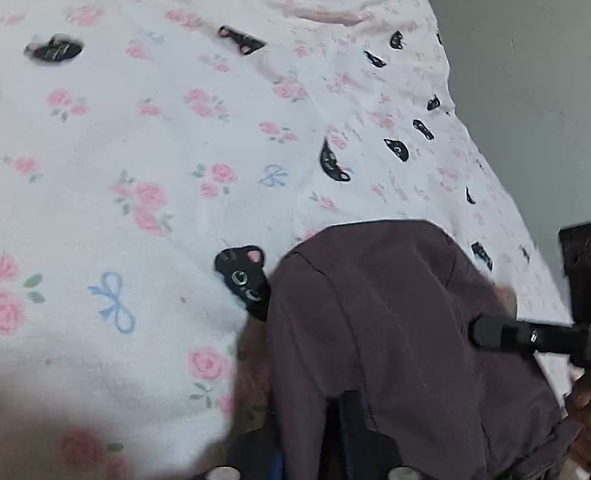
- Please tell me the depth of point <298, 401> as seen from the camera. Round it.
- 11 centimeters
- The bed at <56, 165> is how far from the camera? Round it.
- 12 centimeters
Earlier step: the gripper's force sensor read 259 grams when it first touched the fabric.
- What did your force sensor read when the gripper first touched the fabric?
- It read 259 grams.
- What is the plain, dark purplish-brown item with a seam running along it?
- It is a piece of fabric, possibly a garment.
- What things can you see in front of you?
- I can see a patterned white sheet, a dark piece of cloth, a plain greyish surface beyond the sheet, and parts of a black gripper.
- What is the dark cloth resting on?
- The patterned white sheet
